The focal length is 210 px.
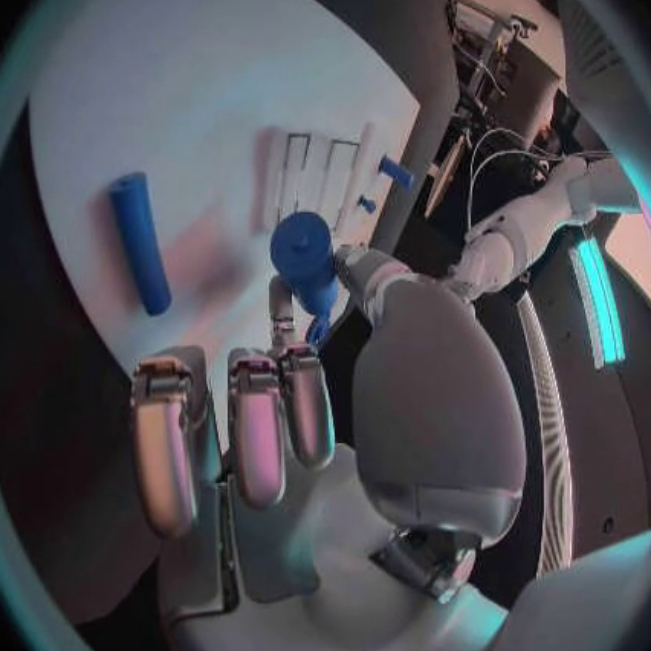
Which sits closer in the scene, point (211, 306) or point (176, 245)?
point (176, 245)

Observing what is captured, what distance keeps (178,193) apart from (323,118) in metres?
0.105

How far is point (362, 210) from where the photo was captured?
257 mm

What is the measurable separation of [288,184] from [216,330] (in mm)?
99

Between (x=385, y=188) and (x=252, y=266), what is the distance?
0.849ft

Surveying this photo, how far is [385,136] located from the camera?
0.656 ft

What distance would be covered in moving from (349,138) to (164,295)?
171mm

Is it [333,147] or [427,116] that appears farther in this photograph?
[427,116]

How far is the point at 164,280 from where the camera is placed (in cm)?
7.5

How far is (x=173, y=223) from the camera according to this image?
0.077 metres

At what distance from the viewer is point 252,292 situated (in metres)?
0.160

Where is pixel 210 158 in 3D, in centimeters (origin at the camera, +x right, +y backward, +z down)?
(-5.5, -7.6, -6.3)

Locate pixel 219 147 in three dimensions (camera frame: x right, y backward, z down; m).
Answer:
(-0.051, -0.077, -0.068)

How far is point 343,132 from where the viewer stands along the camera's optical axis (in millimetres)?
141

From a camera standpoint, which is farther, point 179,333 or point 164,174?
point 179,333

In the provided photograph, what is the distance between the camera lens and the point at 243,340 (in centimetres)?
18.1

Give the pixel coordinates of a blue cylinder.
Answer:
(141,240)

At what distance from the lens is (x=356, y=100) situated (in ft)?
0.423
